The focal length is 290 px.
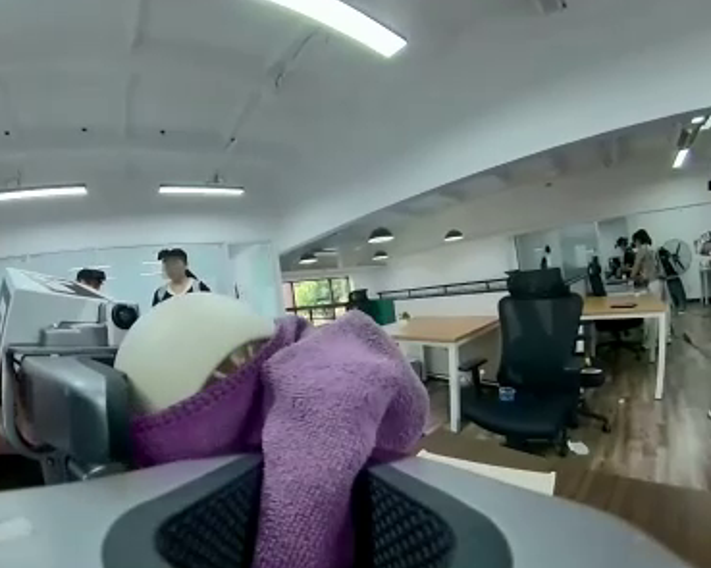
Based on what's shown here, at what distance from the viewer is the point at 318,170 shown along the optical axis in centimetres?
458.7

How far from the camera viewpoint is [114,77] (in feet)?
7.08

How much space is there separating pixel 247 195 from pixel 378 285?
12.774 ft

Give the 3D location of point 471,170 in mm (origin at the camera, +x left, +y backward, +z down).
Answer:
(-1167, -2798, -1135)

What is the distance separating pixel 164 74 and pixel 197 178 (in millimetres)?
2451

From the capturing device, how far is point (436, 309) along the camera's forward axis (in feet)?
10.11

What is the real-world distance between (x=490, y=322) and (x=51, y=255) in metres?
6.08

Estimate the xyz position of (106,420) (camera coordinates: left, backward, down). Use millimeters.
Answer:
(69, -59, 38)

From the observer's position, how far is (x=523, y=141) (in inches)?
93.93

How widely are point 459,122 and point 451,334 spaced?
217.2 cm

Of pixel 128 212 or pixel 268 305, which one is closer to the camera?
pixel 128 212

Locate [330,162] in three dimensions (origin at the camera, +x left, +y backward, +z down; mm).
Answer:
(357, -4358, -1885)

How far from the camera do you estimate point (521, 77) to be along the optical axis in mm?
2279

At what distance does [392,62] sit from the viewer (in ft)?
9.95

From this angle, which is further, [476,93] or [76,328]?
[476,93]

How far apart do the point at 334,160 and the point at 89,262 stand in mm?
4325

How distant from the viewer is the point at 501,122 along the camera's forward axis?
2498mm

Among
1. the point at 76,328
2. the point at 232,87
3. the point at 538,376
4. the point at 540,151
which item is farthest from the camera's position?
the point at 232,87

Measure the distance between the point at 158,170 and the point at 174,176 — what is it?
339 millimetres

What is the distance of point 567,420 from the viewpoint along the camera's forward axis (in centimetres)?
119.7

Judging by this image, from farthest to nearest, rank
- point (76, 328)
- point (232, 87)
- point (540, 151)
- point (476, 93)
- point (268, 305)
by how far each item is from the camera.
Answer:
point (268, 305) → point (232, 87) → point (476, 93) → point (540, 151) → point (76, 328)

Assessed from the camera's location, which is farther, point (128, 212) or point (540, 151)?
point (128, 212)

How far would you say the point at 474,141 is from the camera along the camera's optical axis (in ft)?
8.96
